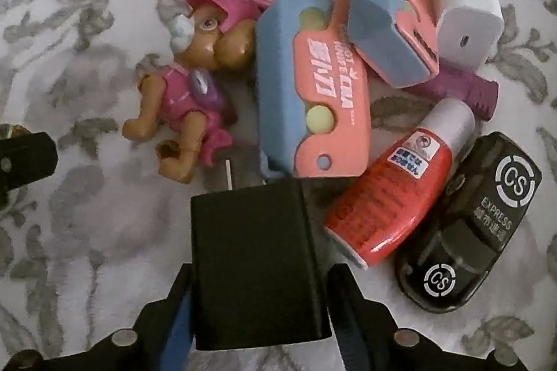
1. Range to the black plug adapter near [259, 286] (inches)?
The camera is separated from the black plug adapter near [259, 286] by 3.8 inches.
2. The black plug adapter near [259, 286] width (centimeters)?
The width across the black plug adapter near [259, 286] works out to 3.7 centimeters.
